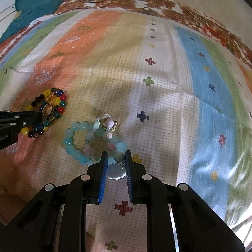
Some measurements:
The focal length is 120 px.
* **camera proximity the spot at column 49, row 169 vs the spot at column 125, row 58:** the spot at column 49, row 169
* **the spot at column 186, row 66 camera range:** 7.8 inches
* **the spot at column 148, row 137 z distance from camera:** 5.6 inches
